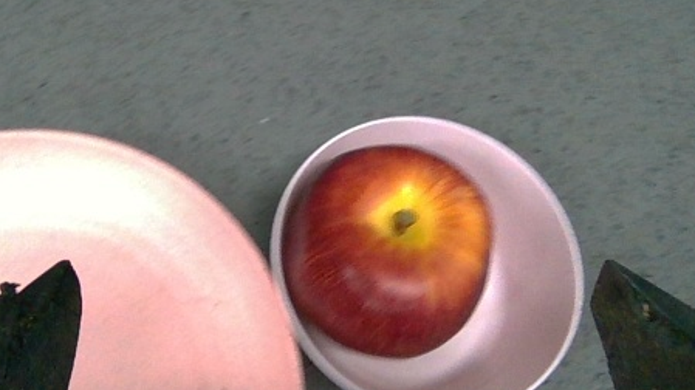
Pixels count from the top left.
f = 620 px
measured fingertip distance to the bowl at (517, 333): 7 inches
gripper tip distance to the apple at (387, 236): 5 inches
